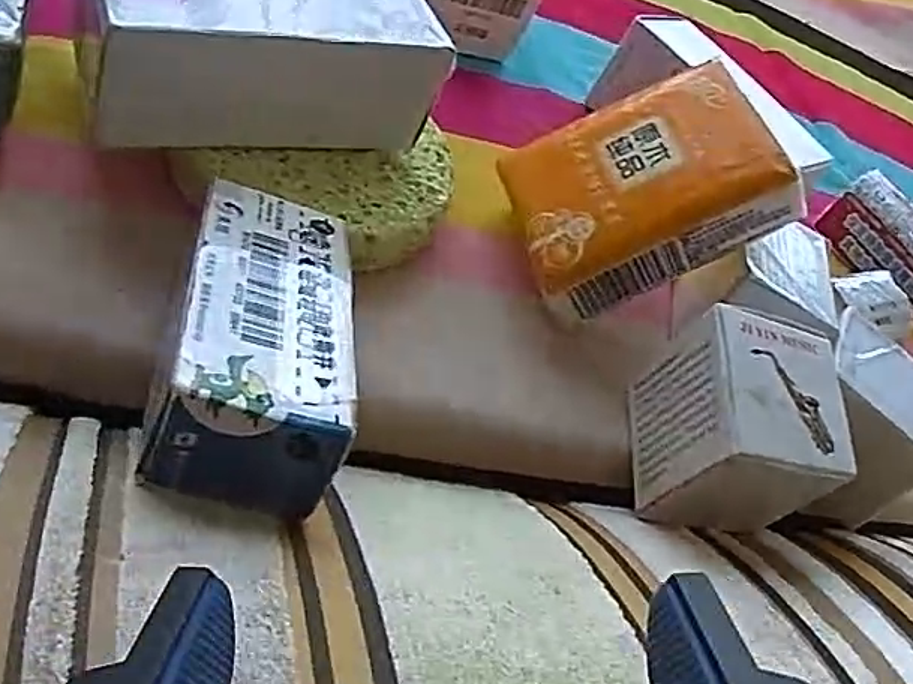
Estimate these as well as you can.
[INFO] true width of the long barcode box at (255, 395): 3.2 cm
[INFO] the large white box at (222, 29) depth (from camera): 18.9 cm
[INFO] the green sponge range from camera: 22.8 cm
